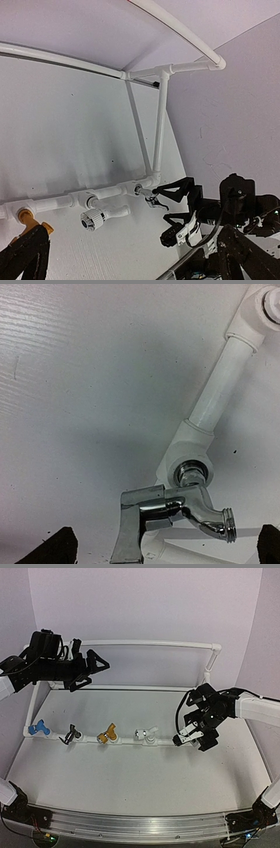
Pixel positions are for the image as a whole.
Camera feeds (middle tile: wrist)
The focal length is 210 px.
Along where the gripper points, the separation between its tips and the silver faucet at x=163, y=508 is 2.9 centimeters.
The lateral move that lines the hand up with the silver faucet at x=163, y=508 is 0.5 centimeters left.
